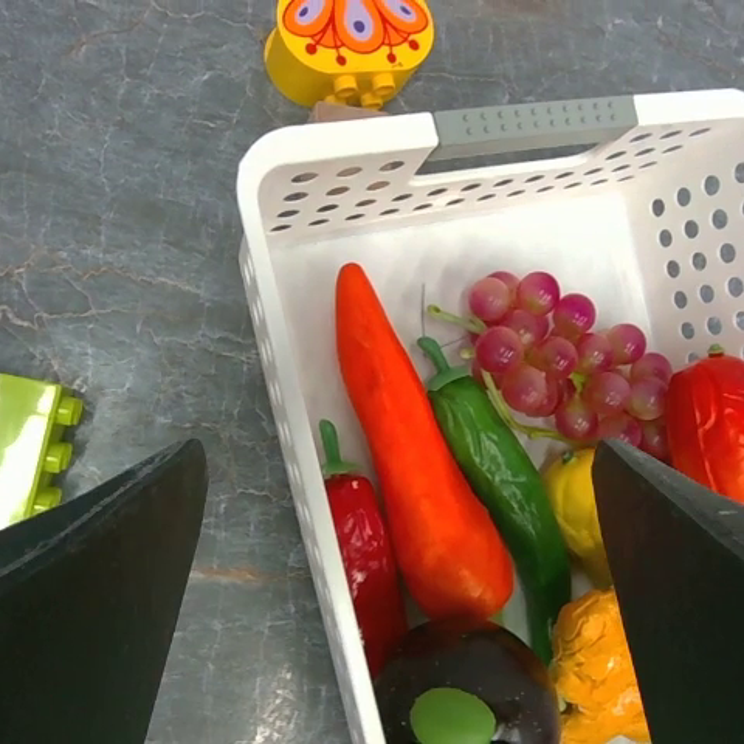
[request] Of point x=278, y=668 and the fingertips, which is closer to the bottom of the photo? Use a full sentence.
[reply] Point x=278, y=668 is nearer the bottom of the photo than the fingertips.
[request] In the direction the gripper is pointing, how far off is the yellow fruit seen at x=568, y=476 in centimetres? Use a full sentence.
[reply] The gripper's remaining advance to be level with the yellow fruit seen at x=568, y=476 is 6 cm.
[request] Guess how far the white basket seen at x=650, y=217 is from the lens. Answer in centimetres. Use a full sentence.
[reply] The camera depth at the white basket is 32 cm.
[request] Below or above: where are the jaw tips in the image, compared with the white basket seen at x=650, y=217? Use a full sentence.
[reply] In the image, the jaw tips are below the white basket seen at x=650, y=217.
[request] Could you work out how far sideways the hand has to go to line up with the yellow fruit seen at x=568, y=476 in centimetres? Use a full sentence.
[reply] The TCP must translate sideways to align with the yellow fruit seen at x=568, y=476, by 7 cm right.
